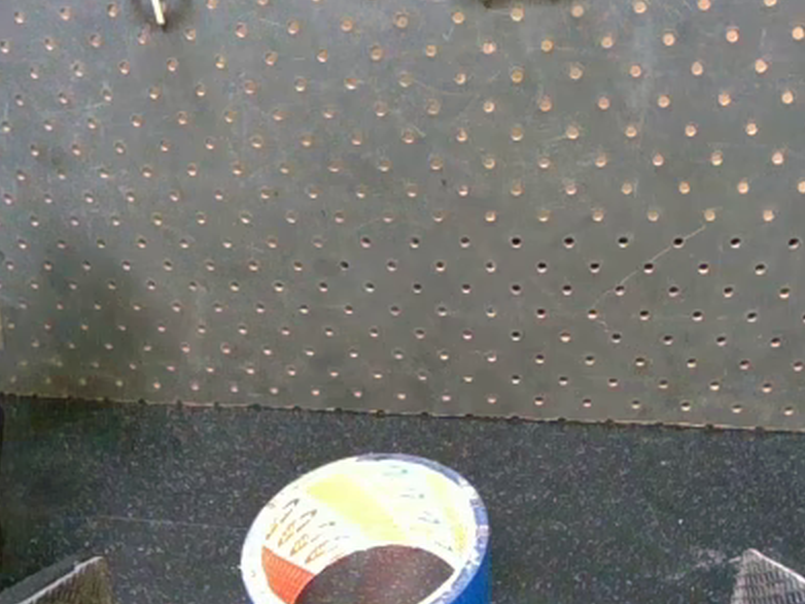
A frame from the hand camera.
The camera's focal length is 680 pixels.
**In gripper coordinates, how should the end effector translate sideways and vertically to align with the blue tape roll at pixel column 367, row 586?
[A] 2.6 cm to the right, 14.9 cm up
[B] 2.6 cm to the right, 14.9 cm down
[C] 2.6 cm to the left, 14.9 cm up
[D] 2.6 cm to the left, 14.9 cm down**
[D] 2.6 cm to the left, 14.9 cm down

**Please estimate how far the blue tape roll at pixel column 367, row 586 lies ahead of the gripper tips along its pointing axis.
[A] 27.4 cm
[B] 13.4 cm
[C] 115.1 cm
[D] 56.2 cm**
[B] 13.4 cm

